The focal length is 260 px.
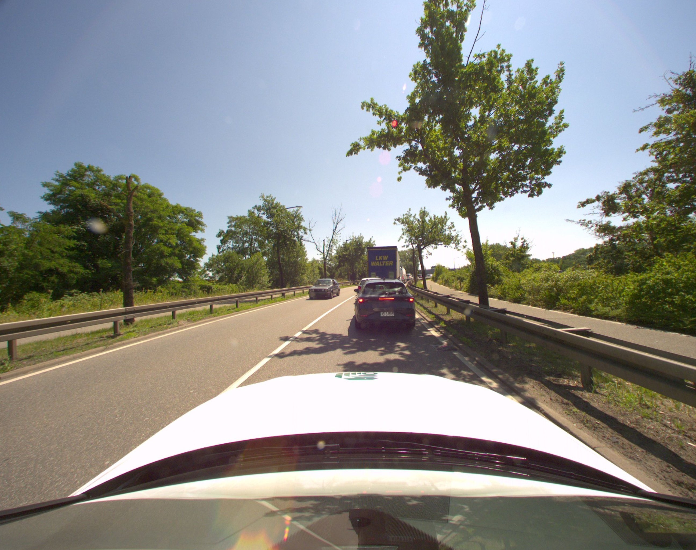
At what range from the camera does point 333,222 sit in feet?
104

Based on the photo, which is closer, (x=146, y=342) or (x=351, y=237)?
(x=146, y=342)

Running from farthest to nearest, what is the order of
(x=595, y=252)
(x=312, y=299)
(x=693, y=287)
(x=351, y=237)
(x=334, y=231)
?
(x=351, y=237) > (x=334, y=231) > (x=312, y=299) > (x=595, y=252) > (x=693, y=287)

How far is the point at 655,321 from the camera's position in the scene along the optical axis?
5791 mm

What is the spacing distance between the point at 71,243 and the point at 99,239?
1859mm

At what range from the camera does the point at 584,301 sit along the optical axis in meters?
7.80

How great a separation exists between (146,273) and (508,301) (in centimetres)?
2802

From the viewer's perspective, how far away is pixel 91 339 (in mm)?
6446

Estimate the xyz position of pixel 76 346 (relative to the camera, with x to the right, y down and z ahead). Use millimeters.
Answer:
(-6203, 1620, 5850)

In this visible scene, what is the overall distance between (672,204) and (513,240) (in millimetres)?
15942

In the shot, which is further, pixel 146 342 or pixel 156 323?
pixel 156 323

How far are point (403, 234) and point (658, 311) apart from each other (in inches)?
524

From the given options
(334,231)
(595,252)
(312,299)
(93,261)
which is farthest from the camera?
(334,231)

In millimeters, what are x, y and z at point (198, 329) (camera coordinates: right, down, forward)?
(-4641, 1666, 7801)

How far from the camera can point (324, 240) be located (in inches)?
1277

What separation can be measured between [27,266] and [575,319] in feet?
87.4

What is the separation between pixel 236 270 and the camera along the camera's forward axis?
1486 inches

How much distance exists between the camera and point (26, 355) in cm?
506

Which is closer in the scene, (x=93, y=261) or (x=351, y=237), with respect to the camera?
(x=93, y=261)

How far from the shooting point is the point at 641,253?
1220 cm

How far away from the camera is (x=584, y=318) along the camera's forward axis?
7.17 m

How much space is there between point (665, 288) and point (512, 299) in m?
6.30

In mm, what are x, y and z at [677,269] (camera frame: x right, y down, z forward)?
(6954, -87, 5574)
